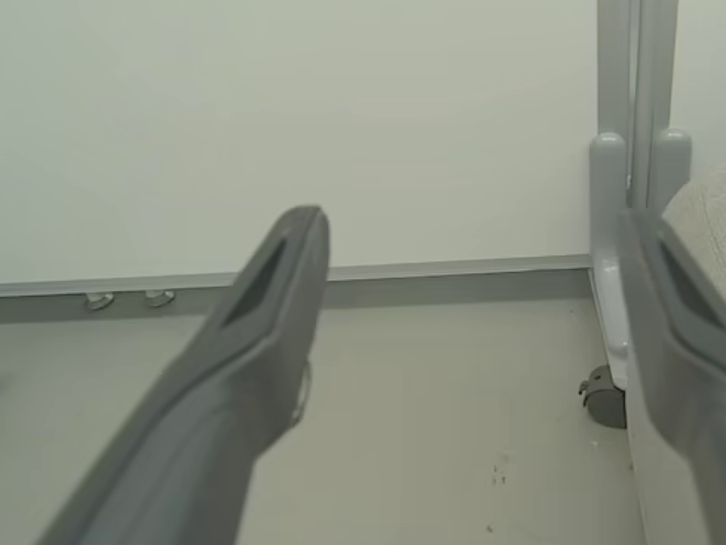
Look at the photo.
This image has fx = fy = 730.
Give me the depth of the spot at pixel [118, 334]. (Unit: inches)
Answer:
39.5
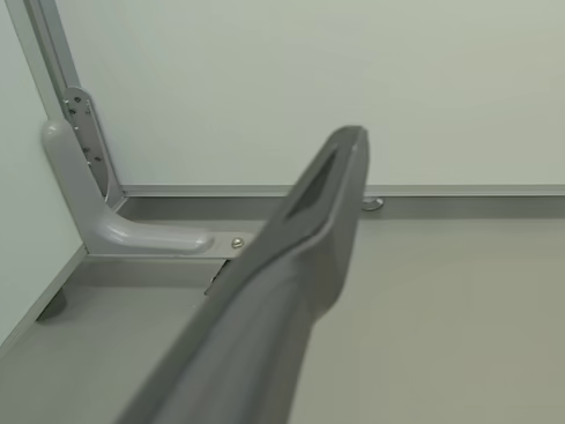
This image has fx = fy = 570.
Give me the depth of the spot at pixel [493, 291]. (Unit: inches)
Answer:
29.3
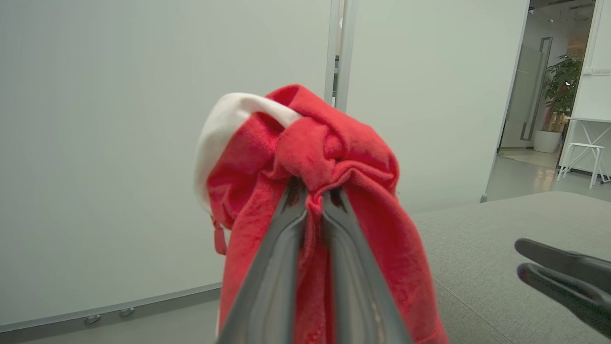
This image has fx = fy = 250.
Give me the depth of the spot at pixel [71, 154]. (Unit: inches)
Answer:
21.1
